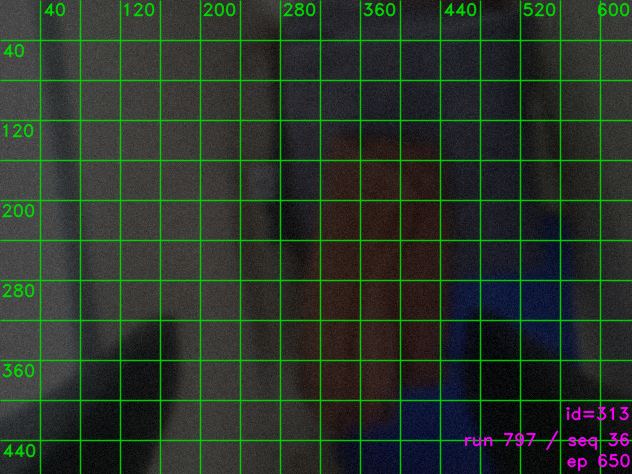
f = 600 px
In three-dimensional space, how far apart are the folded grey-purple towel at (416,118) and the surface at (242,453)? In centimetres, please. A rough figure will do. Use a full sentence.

The Euclidean distance from the folded grey-purple towel at (416,118) to the surface at (242,453) measures 23cm.

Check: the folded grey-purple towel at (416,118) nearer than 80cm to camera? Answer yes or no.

Yes

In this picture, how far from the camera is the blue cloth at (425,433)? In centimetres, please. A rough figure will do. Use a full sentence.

The blue cloth at (425,433) appears at a camera distance of 36cm.

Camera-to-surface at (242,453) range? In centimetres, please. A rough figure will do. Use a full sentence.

The surface at (242,453) lies at roughly 38cm from the camera.

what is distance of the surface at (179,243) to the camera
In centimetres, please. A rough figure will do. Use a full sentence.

The surface at (179,243) has a depth from the camera of 39cm.

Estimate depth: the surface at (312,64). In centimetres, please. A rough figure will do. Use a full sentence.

The surface at (312,64) is at a depth of 36cm.

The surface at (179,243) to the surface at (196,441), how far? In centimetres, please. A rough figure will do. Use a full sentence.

The 3D distance between the surface at (179,243) and the surface at (196,441) comes to 13cm.

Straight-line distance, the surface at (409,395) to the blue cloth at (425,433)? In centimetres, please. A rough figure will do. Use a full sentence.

The 3D distance between the surface at (409,395) and the blue cloth at (425,433) comes to 2cm.

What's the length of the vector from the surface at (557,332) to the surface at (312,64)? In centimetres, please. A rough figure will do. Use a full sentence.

From the surface at (557,332) to the surface at (312,64) it is 21cm.

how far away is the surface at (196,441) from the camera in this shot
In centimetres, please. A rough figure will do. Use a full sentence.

Measured from the camera, the surface at (196,441) is 38cm away.

